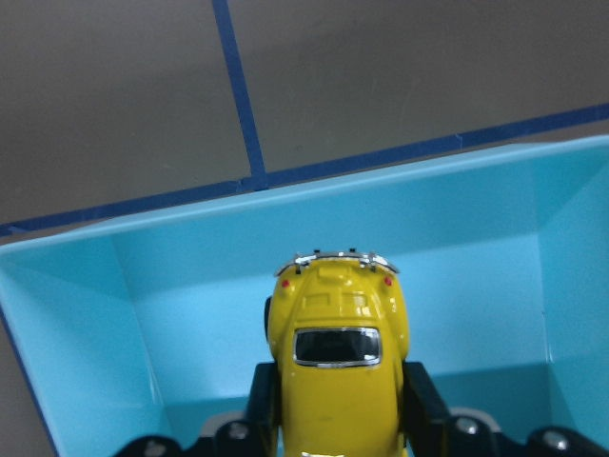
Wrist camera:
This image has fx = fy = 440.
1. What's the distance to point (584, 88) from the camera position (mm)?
273
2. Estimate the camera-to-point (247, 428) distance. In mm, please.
113
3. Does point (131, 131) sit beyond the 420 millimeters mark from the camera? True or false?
False
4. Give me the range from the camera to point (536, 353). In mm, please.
313
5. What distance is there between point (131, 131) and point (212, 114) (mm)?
62
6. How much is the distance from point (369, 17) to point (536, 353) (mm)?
256
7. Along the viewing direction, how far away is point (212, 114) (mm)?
306
